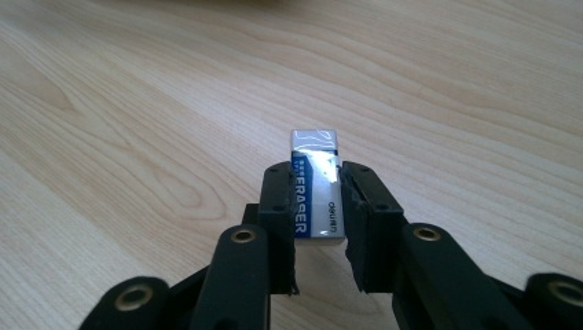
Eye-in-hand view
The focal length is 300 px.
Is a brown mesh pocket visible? No.
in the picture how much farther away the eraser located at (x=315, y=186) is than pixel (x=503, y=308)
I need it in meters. 0.048 m.
